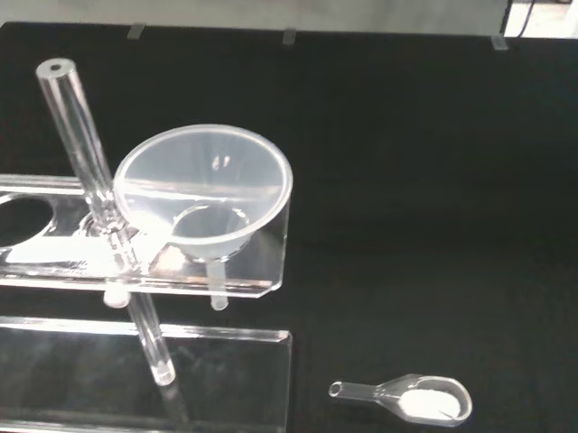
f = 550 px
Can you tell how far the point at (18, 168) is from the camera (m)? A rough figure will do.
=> That's 0.62 metres.
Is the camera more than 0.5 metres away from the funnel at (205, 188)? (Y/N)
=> N
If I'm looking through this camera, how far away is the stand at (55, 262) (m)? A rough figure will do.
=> 0.30 metres.
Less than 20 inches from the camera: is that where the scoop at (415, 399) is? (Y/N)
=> Y
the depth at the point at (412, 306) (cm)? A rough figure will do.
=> 49 centimetres, roughly.
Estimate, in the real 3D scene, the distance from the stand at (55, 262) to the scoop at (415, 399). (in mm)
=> Around 282 millimetres, point to point.
